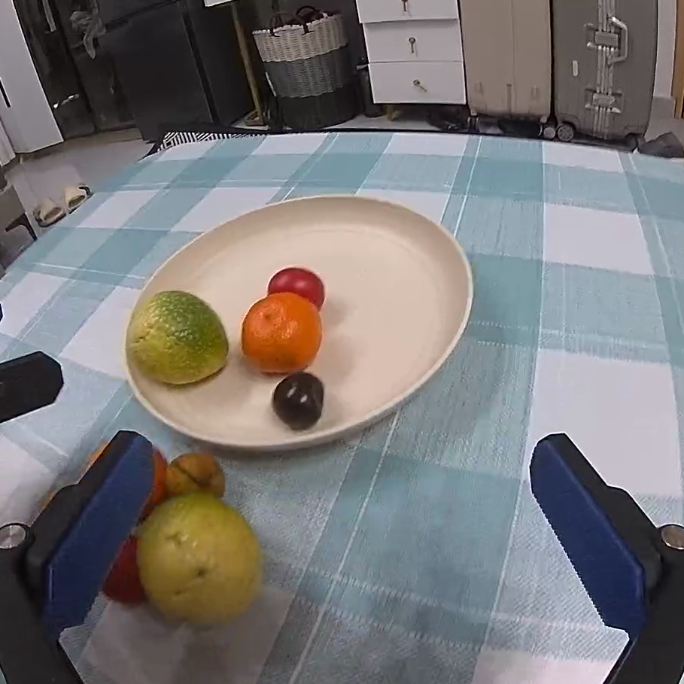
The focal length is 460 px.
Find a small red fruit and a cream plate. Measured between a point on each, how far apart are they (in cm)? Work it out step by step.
Small red fruit: at (302, 283), depth ≈ 26.5 cm
Cream plate: at (394, 272), depth ≈ 29.4 cm
Gap across the image ≈ 5.7 cm
Depth gap = 29.4 − 26.5 = 2.9 cm
Straight-line distance = √(gap across the image² + depth gap²) = √(5.7² + 2.9²) = 6.4 cm
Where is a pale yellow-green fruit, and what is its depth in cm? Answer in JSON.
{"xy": [198, 551], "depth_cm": 14.0}
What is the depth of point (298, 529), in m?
0.188
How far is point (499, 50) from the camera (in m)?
1.368
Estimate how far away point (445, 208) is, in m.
0.355
